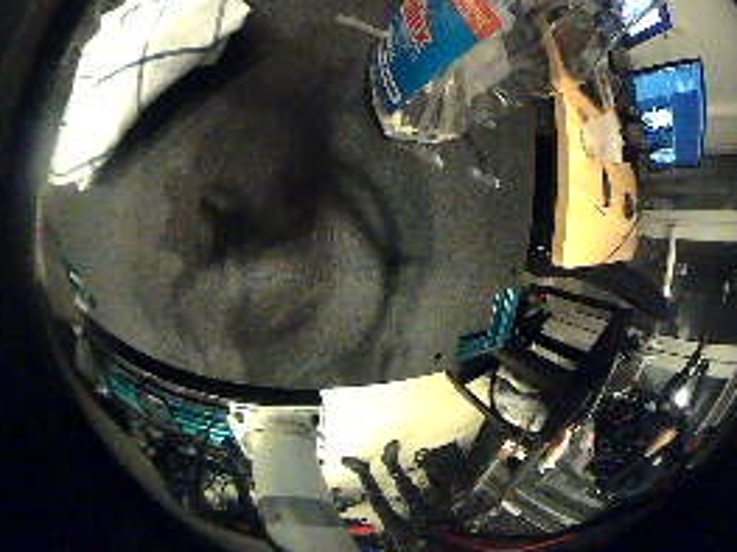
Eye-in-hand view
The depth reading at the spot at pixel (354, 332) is 7.0in.
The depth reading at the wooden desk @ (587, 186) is 10.3in.
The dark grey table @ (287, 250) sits 5.8in from the camera.
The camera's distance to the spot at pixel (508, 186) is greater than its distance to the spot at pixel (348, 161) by 1.6in.
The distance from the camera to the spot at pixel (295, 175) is 5.2in.
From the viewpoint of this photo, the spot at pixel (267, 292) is 6.0in away.
